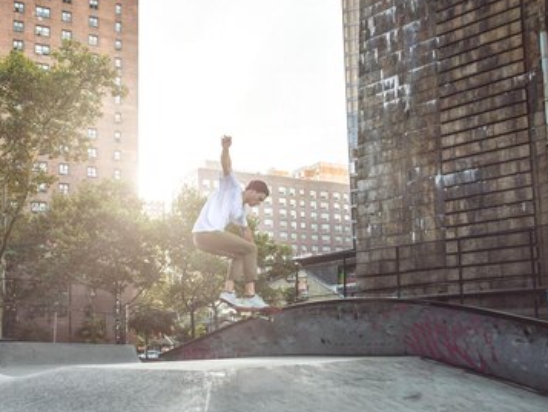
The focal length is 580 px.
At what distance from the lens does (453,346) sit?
760cm

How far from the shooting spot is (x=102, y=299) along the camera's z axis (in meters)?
63.6

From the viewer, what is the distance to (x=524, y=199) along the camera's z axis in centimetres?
1331

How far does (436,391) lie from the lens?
5549mm

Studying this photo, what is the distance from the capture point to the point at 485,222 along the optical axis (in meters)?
13.8

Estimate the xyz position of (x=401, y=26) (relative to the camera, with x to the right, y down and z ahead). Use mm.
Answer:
(3318, -4726, 16447)

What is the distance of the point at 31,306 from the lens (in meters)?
45.9

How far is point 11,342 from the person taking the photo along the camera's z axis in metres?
19.0

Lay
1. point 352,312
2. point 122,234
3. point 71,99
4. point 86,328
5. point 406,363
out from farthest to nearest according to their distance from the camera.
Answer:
point 86,328 → point 122,234 → point 71,99 → point 352,312 → point 406,363

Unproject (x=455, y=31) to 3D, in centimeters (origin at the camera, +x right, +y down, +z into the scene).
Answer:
(433, -420, 1518)

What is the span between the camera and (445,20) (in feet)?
50.6

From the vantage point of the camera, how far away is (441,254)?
1447cm

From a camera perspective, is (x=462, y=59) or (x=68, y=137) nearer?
(x=462, y=59)

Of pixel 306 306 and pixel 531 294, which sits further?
pixel 531 294

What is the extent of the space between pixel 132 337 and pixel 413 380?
67242 mm

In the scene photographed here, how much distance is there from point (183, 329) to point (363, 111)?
160ft

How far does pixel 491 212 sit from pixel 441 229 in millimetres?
1257

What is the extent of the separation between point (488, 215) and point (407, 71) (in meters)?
4.61

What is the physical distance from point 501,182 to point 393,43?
201 inches

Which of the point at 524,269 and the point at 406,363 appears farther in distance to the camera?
the point at 524,269

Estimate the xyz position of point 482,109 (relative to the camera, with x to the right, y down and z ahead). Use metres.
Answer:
(4.75, -2.17, 14.35)

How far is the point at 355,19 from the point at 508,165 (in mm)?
55292

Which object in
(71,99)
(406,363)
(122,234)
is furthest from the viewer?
(122,234)
